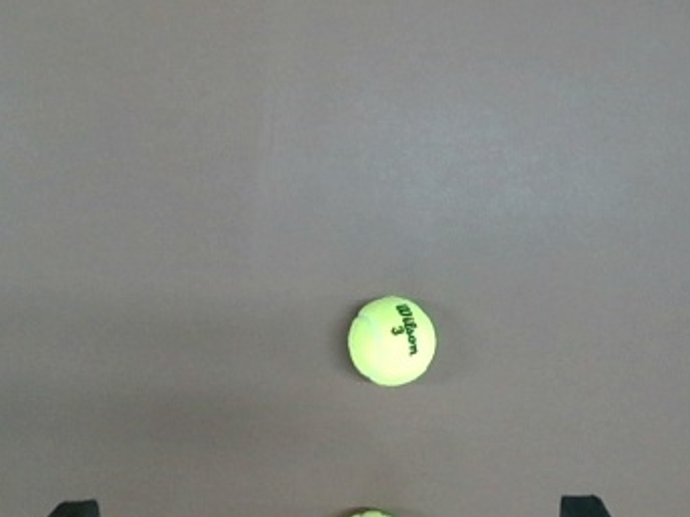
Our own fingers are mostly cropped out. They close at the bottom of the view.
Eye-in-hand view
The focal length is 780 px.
Query: In the left-right direction, how far is the tennis ball seen at x=393, y=334 from the fingers (cm)? Round it. Write numbers in words.
Result: right: two centimetres
